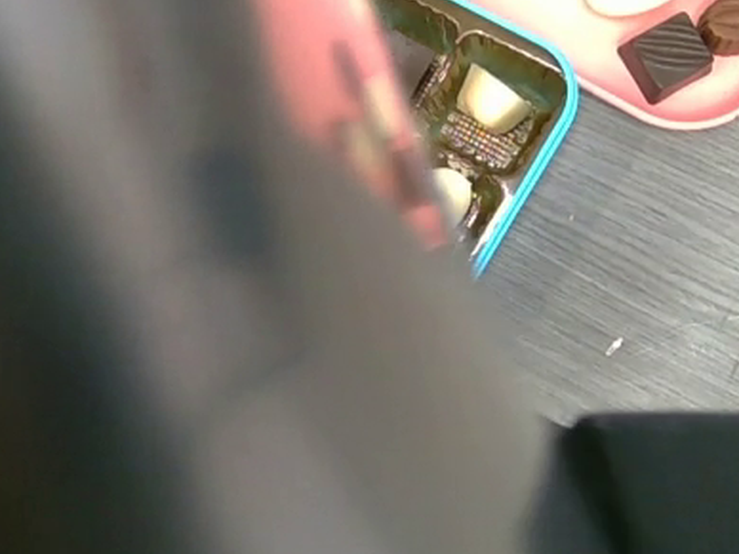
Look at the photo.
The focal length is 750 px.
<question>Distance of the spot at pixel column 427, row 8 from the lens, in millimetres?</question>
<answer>269</answer>
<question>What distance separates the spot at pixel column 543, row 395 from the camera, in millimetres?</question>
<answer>314</answer>
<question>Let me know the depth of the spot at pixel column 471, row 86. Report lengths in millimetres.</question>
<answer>284</answer>
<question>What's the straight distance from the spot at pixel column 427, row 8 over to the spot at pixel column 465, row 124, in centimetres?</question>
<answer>4.8</answer>
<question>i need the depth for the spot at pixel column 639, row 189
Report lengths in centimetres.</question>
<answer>30.4</answer>
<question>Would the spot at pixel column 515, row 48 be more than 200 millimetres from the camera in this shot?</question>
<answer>yes</answer>
